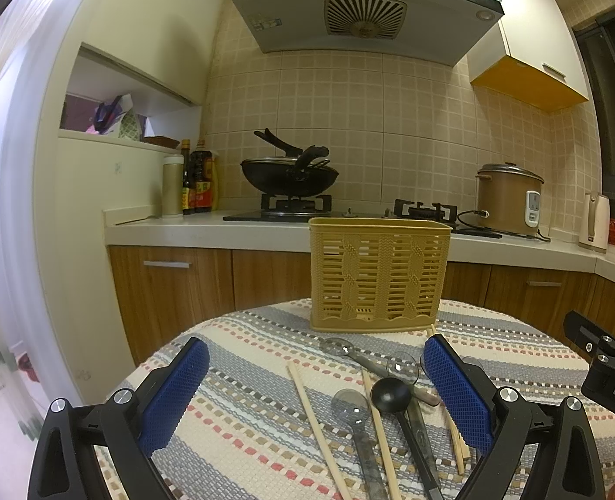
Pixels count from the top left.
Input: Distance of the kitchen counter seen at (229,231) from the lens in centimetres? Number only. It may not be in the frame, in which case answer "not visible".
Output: 54.7
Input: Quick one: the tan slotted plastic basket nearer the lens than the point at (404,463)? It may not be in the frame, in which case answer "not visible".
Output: no
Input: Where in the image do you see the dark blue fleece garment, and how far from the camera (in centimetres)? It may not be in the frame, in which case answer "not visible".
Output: not visible
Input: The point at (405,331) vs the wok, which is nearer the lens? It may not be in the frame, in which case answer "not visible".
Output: point at (405,331)
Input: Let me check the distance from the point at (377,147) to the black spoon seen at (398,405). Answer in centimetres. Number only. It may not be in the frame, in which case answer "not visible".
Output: 103.3
